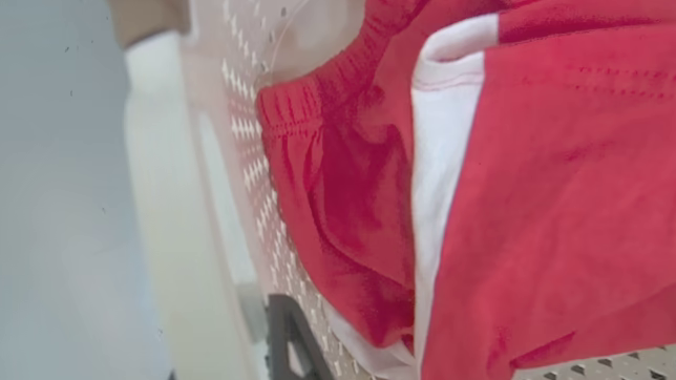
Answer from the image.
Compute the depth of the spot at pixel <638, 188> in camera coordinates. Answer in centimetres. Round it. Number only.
16
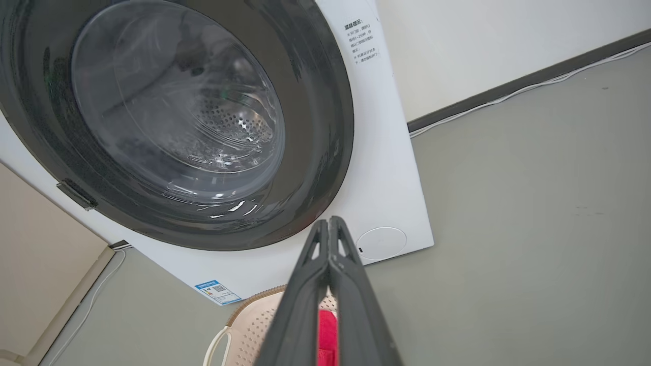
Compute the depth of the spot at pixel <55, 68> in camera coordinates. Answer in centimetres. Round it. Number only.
30
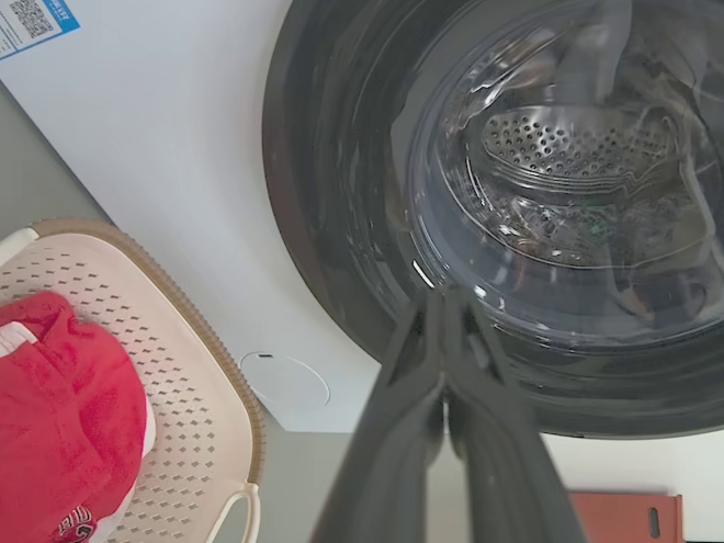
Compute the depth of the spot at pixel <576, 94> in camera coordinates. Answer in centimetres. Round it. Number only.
35
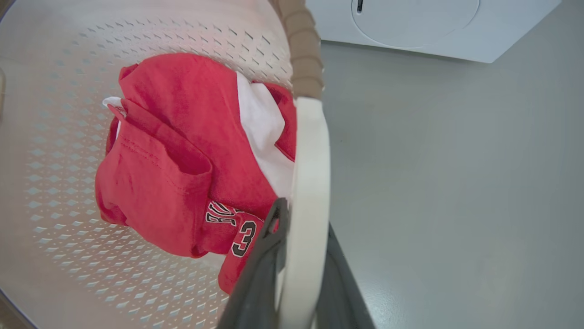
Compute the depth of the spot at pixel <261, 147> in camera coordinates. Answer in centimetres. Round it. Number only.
15
